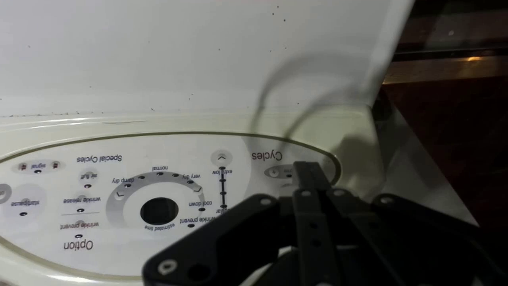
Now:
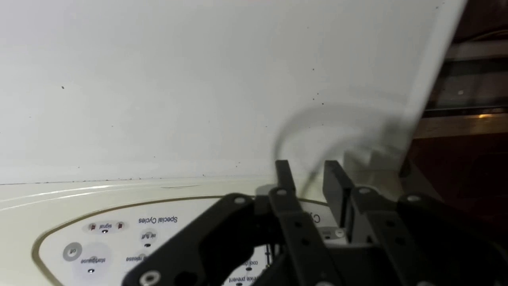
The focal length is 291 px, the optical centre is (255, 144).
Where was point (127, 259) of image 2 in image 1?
[64, 201]
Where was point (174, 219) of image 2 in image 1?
[118, 158]
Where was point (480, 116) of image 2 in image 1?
[468, 59]
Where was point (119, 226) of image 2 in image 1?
[54, 166]
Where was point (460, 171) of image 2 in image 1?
[442, 117]
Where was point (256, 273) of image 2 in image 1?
[210, 213]
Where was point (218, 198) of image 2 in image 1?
[169, 135]
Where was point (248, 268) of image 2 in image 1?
[201, 208]
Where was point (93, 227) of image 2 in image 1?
[23, 167]
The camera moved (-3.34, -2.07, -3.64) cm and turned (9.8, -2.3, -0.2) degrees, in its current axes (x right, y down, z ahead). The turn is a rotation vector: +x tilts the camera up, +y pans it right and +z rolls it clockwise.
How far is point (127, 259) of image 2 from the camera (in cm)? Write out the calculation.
In image 1: (64, 201)
Lens distortion: small
Corrected for the turn = (64, 201) rotated by (-9.8, 2.3, 0.2) degrees = (71, 252)
Parallax in x = 71 − 127 = -56 px
Pixels from centre = 71 − 255 = -184 px
Depth = (focal length × move right − pixels from centre × move ahead) / parallax = (291 × (-3.34) − (-184) × (-3.64)) / (-56) = (-971.94 − 669.76) / (-56) = -1641.7 / (-56) = 29.3 cm
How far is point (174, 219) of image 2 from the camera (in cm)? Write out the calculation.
In image 1: (118, 158)
Lens distortion: small
Corrected for the turn = (118, 158) rotated by (-9.8, 2.3, 0.2) degrees = (129, 208)
Parallax in x = 129 − 174 = -45 px
Pixels from centre = 129 − 255 = -126 px
Depth = (focal length × move right − pixels from centre × move ahead) / parallax = (291 × (-3.34) − (-126) × (-3.64)) / (-45) = (-971.94 − 458.64) / (-45) = -1430.58 / (-45) = 31.8 cm
